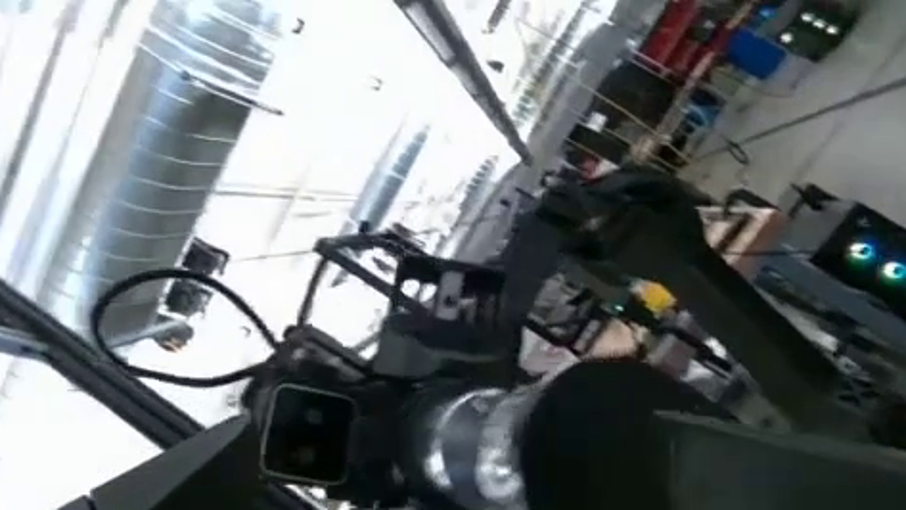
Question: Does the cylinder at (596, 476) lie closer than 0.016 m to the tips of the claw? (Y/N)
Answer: N

